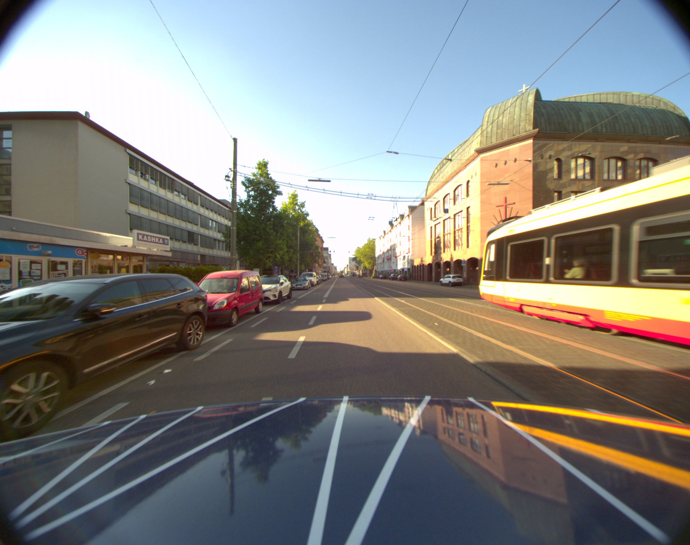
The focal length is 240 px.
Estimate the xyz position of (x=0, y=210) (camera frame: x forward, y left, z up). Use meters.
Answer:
(22.01, 31.44, 5.87)

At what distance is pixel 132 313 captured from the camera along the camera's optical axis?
4.00m

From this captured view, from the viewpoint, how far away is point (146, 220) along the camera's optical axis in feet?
94.3

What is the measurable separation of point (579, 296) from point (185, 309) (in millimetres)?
8891

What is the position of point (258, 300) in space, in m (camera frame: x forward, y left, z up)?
(9.80, 3.57, -1.00)

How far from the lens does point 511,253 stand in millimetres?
8299

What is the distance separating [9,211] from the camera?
74.2 feet

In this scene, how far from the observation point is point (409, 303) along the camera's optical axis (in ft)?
40.5

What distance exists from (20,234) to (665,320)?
20856mm

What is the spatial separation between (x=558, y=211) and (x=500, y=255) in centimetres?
286

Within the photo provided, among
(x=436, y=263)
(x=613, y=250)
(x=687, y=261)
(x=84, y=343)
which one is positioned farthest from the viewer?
(x=436, y=263)

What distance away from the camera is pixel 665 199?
4.26 meters

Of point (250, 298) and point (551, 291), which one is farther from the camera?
point (250, 298)

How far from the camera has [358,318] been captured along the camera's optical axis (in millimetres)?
8677

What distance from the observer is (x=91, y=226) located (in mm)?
22553

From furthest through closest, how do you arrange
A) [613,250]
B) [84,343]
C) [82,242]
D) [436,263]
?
[436,263], [82,242], [613,250], [84,343]

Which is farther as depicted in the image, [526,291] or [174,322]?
[526,291]

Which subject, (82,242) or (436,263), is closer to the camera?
(82,242)

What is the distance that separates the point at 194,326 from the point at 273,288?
310 inches

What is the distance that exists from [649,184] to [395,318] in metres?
6.44

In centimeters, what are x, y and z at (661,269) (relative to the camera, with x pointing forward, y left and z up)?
(431, -561, 10)

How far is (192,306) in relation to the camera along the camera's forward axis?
5330 mm

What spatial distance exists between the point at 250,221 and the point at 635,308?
27430mm
